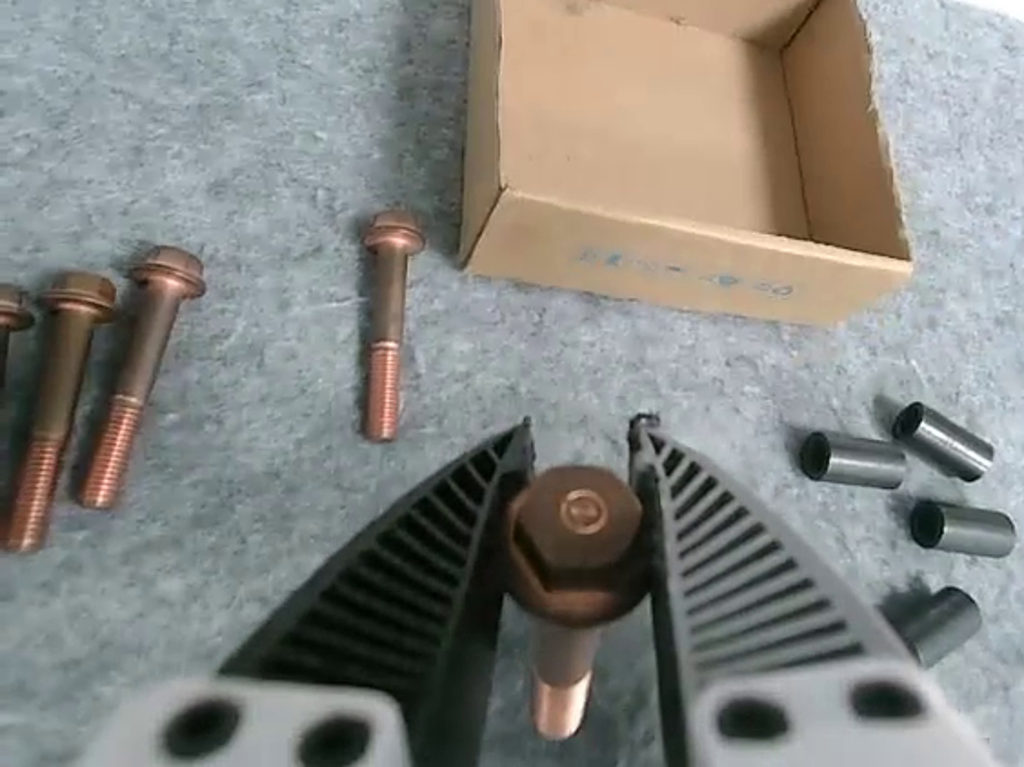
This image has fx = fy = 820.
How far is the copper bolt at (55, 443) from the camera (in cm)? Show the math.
True span ~ 7.2 cm
Opposite edges: (39, 548), (83, 273)
Apparent span = sqrt((83 - 39)**2 + (548 - 273)**2) = 278 px
Depth = focal length * true span / apparent span = 820 * 7.2 / 278 = 21.2 cm
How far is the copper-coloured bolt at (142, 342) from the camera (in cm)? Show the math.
True span ~ 7.2 cm
Opposite edges: (80, 492), (181, 249)
Apparent span = sqrt((181 - 80)**2 + (492 - 249)**2) = 263 px
Depth = focal length * true span / apparent span = 820 * 7.2 / 263 = 22.4 cm
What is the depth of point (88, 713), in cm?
19.6
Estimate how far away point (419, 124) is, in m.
0.304
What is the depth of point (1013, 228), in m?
0.406
